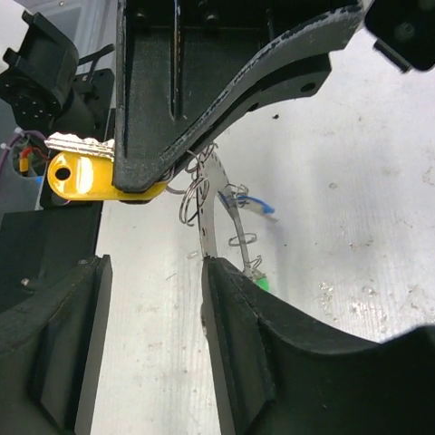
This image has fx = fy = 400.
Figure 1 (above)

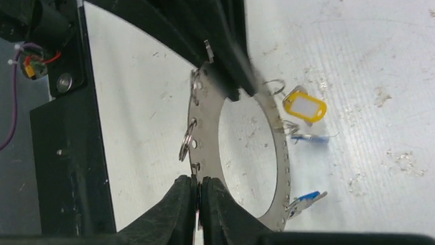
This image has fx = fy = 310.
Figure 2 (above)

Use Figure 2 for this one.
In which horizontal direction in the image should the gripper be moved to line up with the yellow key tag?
right
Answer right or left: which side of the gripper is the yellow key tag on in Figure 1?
left
